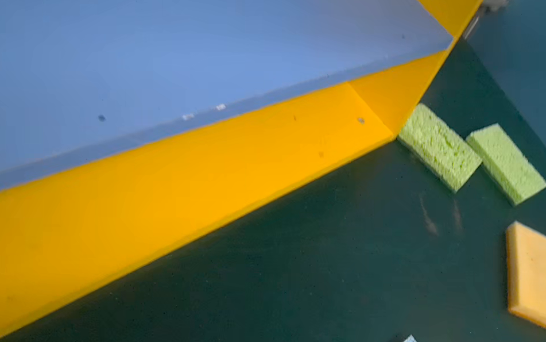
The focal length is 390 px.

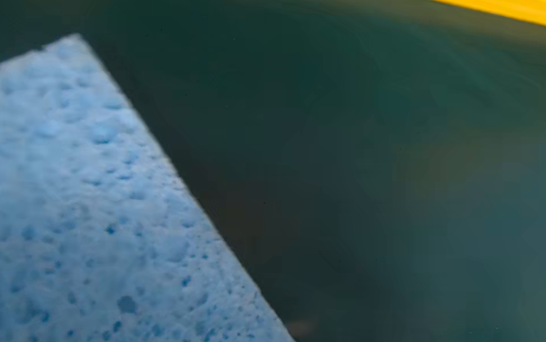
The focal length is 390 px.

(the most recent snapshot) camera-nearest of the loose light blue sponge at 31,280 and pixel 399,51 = The loose light blue sponge at 31,280.
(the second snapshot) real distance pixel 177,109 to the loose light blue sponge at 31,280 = 5cm.
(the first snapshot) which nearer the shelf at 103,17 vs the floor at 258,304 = The shelf.
